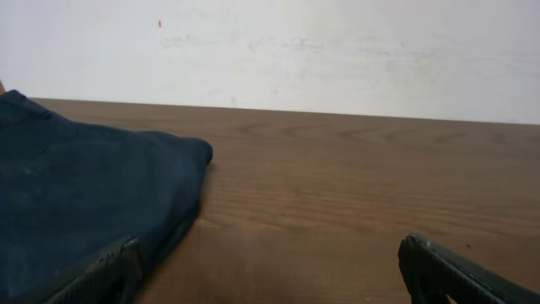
Input: Would you say the point at (294, 37) lies more than 100 cm from where the camera is? Write 1 for yes and 0 for no.
Output: 0
Input: Is the point at (170, 89) farther from the camera than the point at (152, 290), or is it the other way around?
Output: the point at (170, 89)
Input: I'd like the distance from the camera to the point at (237, 193). Report lengths in centimetres.
Output: 36.7 cm
Input: Which would the camera see as farther away: the point at (305, 214) or the point at (262, 148)?
Output: the point at (262, 148)
Input: please estimate depth for the point at (404, 43)
Report lengths in centimetres.
Output: 54.1 cm
Input: Could you work out the distance between the point at (170, 89) and the point at (237, 193)? Report lengths in centimetres.
Output: 33.9 cm
